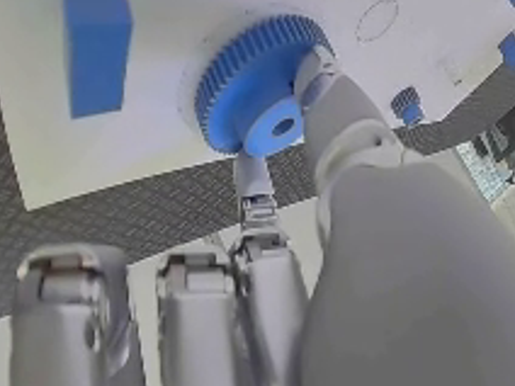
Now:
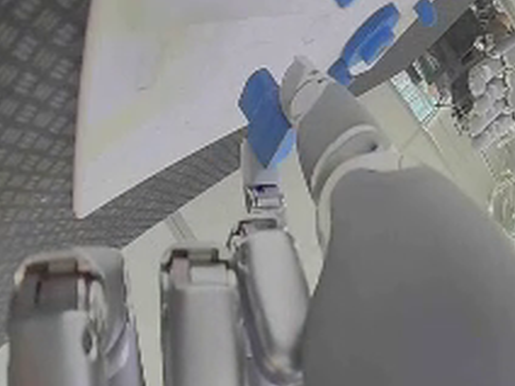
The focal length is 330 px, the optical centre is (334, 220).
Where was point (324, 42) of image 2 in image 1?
[387, 33]
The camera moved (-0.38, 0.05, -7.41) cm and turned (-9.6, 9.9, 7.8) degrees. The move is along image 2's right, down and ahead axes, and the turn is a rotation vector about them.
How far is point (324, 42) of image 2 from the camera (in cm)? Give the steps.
Match in image 1: (387, 33)
Lens distortion: too large to triangulate
Depth ≈ 20.3 cm
